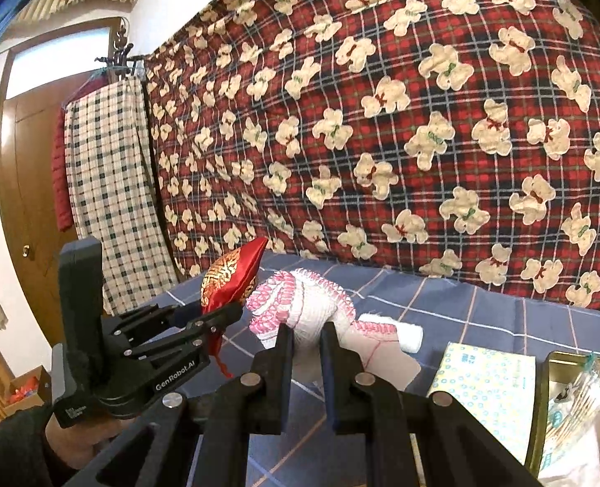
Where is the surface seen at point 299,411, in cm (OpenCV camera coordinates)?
(-0.1, 15.8, 20.2)

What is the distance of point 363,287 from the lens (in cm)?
39.8

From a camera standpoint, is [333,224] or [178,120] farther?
[178,120]

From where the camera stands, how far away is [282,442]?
0.559ft

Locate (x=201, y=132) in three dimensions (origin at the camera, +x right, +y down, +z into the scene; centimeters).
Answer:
(-26.7, -30.6, 61.0)

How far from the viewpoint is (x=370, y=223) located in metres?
0.412

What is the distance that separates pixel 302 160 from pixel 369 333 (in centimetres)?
38.2

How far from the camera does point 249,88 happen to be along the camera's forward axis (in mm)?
457

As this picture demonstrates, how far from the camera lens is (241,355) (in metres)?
0.289

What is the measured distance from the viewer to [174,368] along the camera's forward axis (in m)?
0.131

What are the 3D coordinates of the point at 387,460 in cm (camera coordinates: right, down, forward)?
(2.0, 4.9, 4.0)

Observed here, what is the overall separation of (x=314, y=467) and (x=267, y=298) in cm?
15.1

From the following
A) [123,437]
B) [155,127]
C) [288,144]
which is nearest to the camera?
[123,437]

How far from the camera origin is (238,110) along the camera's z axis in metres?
0.500

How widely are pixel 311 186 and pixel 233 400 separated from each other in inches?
16.85

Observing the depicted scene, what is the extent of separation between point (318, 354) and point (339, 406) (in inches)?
2.00

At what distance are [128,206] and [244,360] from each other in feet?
2.852

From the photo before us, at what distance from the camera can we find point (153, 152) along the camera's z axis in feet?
2.801

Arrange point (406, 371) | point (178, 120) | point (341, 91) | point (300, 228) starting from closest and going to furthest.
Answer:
point (406, 371), point (341, 91), point (300, 228), point (178, 120)

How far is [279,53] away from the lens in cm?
39.9

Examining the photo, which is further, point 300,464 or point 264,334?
point 300,464

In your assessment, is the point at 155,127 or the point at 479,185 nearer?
the point at 479,185

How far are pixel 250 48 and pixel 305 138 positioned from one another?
0.285 metres
